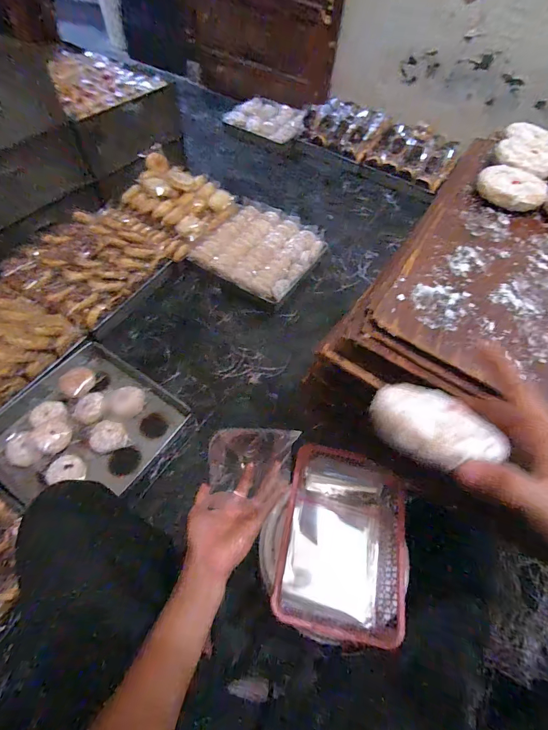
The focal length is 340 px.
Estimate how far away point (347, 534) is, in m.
0.56
